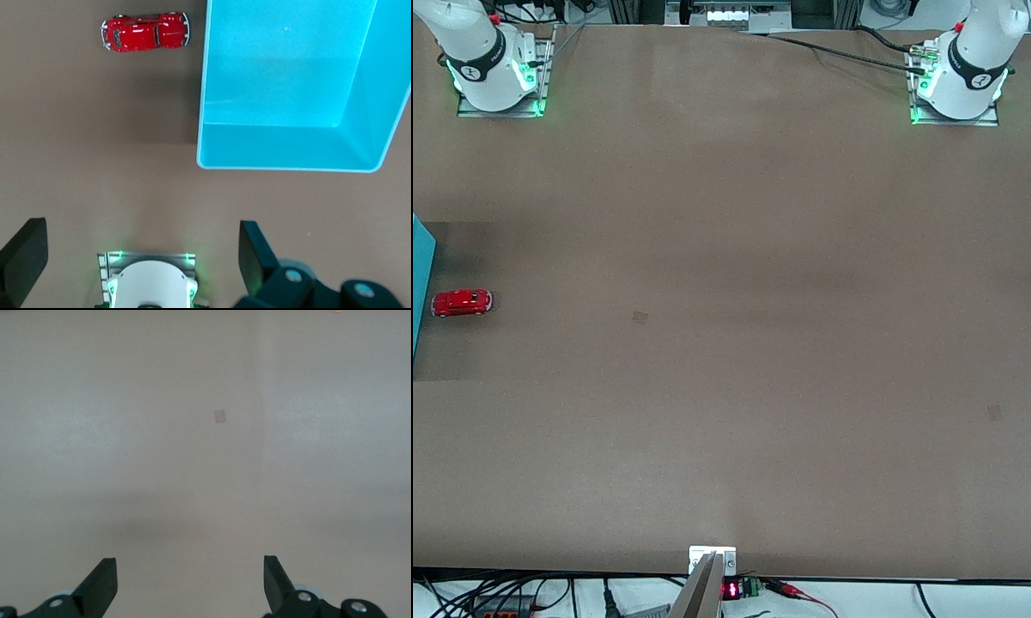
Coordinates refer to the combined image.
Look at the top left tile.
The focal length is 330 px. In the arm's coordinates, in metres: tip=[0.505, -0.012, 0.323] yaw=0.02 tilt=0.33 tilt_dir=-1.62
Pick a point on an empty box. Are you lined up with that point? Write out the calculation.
Empty box: at (301, 15)
Where the gripper would land: (162, 51)
Gap right in the image: about 0.187 m
Gap up in the image: about 0.048 m
Image right, in the arm's axes = (cos(yaw), sin(yaw)) = (cos(0.02), sin(0.02)) = (1.000, 0.020)
Image up, in the arm's axes = (-sin(yaw), cos(yaw)) = (-0.020, 1.000)
Move = gap right * image right + gap up * image up = 0.187 * (1.000, 0.020) + 0.048 * (-0.020, 1.000) = (0.186, 0.052) m
Goal = tip + move = (0.505, -0.012) + (0.186, 0.052) = (0.691, 0.040) m
Length of the move = sqrt(0.186^2 + 0.052^2) = 0.193 m
Lined up (within 0.02 m)? 0.193 >= 0.02, so no
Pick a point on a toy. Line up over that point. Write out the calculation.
Toy: at (145, 33)
Where the gripper would land: (162, 51)
Gap right in the image: about -0.019 m
Gap up in the image: about 0.032 m
Image right, in the arm's axes = (cos(yaw), sin(yaw)) = (cos(0.02), sin(0.02)) = (1.000, 0.020)
Image up, in the arm's axes = (-sin(yaw), cos(yaw)) = (-0.020, 1.000)
Move = gap right * image right + gap up * image up = -0.019 * (1.000, 0.020) + 0.032 * (-0.020, 1.000) = (-0.020, 0.032) m
Goal = tip + move = (0.505, -0.012) + (-0.020, 0.032) = (0.485, 0.020) m
Length of the move = sqrt((-0.020)^2 + 0.032^2) = 0.038 m
Lined up already (within 0.02 m)? 0.038 >= 0.02, so no
